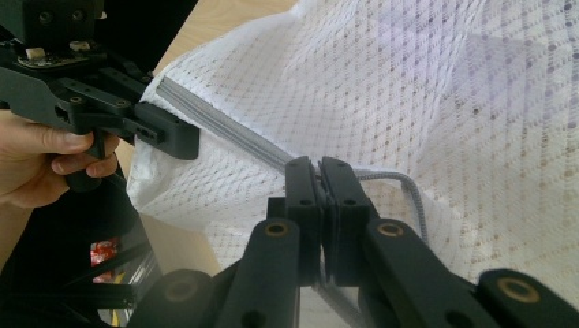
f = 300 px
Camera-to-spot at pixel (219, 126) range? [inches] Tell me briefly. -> The spot at pixel (219, 126) sits 6.0 inches from the camera.
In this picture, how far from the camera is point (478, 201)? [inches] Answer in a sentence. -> Seen from the camera, point (478, 201) lies at a depth of 5.2 inches.
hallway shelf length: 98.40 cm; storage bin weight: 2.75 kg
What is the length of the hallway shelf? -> The hallway shelf is 98.40 cm long.
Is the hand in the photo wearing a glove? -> No, the hand is bare.
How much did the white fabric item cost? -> Can't tell from the photo
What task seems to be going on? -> Handling a zippered mesh bag with grippers
